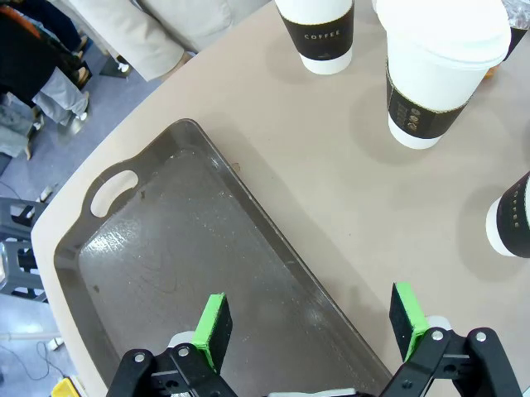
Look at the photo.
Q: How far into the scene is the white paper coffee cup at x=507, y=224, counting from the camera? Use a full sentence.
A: In camera coordinates, the white paper coffee cup at x=507, y=224 has a depth of 18.8 cm.
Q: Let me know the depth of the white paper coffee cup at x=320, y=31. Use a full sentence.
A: The white paper coffee cup at x=320, y=31 has a depth from the camera of 24.6 cm.
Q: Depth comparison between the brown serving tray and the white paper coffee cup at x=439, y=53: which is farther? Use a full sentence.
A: Out of the brown serving tray and the white paper coffee cup at x=439, y=53, the one further from the camera is the brown serving tray.
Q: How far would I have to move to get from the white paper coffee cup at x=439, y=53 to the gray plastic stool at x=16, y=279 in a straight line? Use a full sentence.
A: In the real scene, the white paper coffee cup at x=439, y=53 and the gray plastic stool at x=16, y=279 are separated by 183.1 cm, point to point.
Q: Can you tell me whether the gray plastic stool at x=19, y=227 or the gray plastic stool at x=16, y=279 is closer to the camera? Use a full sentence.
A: Between the gray plastic stool at x=19, y=227 and the gray plastic stool at x=16, y=279, the one that comes first in depth is the gray plastic stool at x=16, y=279.
